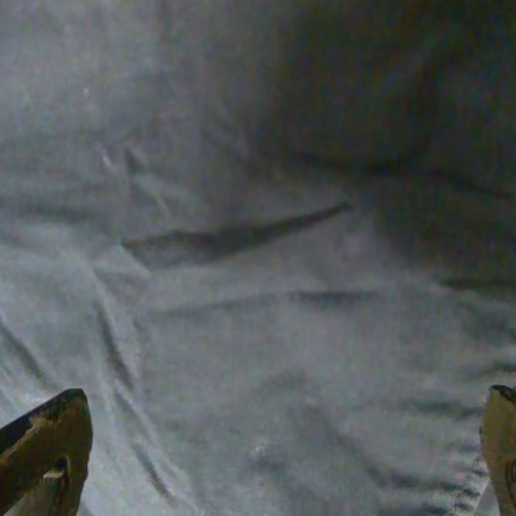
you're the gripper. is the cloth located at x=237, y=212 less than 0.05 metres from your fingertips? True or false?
False.
